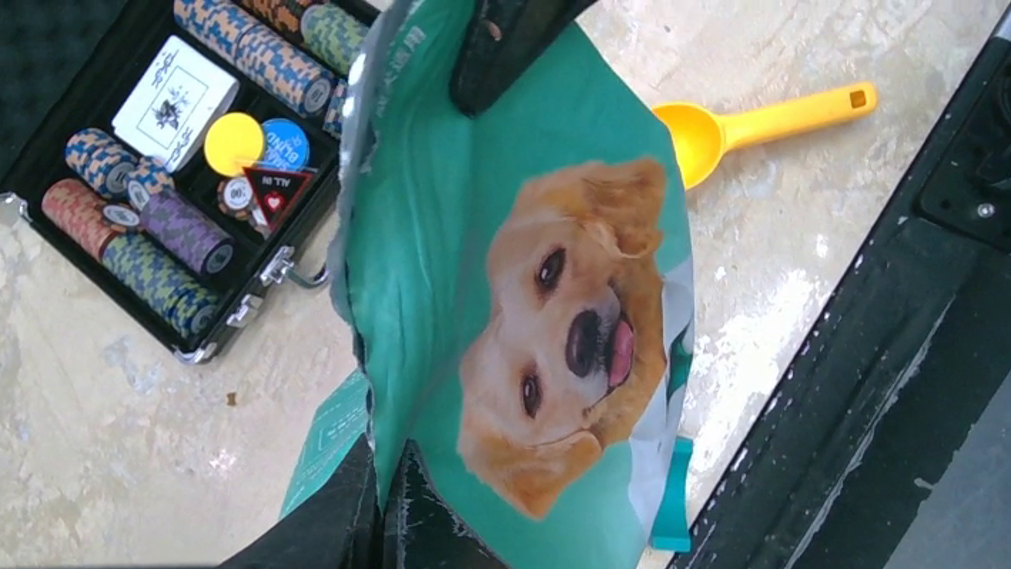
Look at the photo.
[request] How wide does the hand have to open to take the white card deck at (177, 104)?
[A] 3.6 in [B] 5.9 in [C] 1.4 in [D] 2.2 in
[reply] [A] 3.6 in
[request] please estimate depth for the white card deck at (177, 104)
[A] 32.8 in [B] 11.1 in [C] 56.2 in [D] 19.1 in
[reply] [D] 19.1 in
